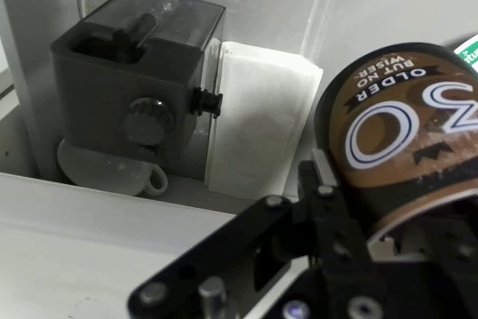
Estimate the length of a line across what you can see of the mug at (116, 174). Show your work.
Physical size ≈ 12.1 cm
Edges: (57, 158), (165, 188)
Apparent size = √((165 - 57)² + (188 - 158)²) = 112 px
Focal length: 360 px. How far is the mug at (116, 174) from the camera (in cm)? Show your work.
Depth = focal length × physical size / apparent size = 360 × 12.1 / 112 = 38.9 cm
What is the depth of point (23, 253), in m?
0.239
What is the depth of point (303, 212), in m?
0.121
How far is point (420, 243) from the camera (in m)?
0.098
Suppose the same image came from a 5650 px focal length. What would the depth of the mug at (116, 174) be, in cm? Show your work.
Depth = focal length × physical size / apparent size = 5650 × 12.1 / 112 = 610.4 cm
